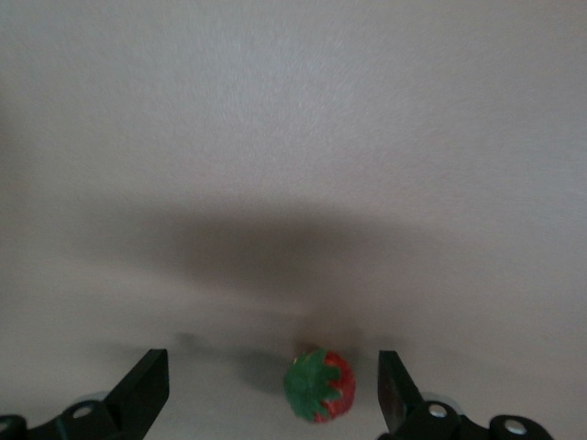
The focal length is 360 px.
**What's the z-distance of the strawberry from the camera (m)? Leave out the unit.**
0.148

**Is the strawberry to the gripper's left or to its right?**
right

